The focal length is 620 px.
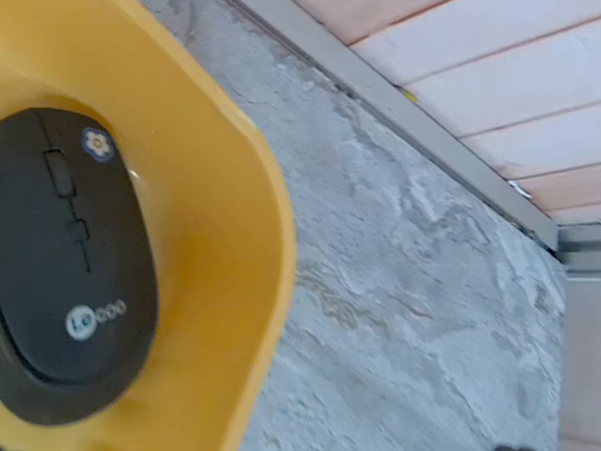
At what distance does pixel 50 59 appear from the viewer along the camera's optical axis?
207 millimetres

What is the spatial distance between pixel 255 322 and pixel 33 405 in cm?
7.3

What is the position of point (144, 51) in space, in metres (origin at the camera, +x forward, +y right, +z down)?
(0.187, -0.049, -0.051)

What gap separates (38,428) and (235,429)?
0.070 metres

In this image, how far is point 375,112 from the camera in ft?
1.220

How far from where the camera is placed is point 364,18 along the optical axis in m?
0.350

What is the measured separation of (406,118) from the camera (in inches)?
15.42

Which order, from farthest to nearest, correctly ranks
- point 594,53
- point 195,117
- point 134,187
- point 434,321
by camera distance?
point 434,321, point 594,53, point 134,187, point 195,117

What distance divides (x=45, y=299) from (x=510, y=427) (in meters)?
0.331

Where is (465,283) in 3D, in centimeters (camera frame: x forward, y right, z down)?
(40.7, 10.1, 3.1)

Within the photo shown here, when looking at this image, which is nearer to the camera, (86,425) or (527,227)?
(86,425)

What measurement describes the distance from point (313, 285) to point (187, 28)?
13.2cm

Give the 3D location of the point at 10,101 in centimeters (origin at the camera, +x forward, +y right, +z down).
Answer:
(21.1, -10.3, -4.1)

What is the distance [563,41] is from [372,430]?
21.9 centimetres

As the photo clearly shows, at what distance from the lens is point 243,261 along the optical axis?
0.224 meters

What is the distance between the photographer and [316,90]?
1.062 feet

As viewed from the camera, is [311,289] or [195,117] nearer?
[195,117]

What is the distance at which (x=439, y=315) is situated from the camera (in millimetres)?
385

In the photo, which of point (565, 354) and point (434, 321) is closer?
point (434, 321)

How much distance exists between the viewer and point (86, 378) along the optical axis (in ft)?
0.658

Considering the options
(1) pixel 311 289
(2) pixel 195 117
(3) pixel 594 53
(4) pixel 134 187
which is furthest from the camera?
(3) pixel 594 53

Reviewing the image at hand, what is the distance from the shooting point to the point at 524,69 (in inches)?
14.49

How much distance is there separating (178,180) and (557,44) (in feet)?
0.765
